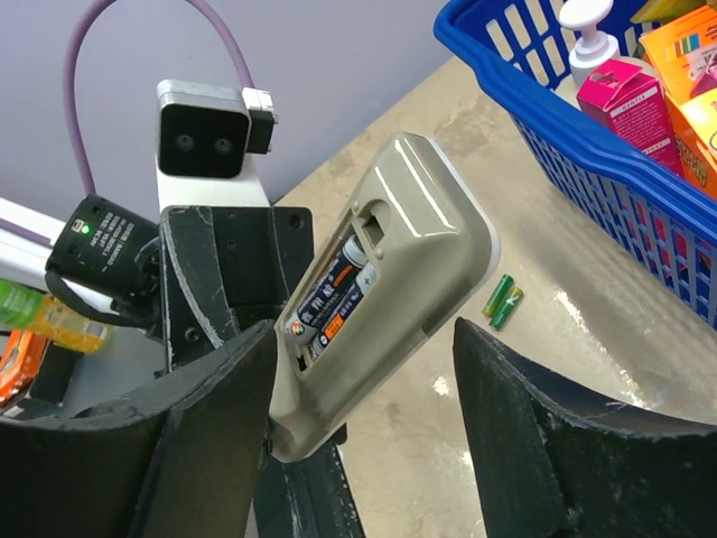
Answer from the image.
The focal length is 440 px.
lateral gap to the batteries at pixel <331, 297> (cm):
left: 1
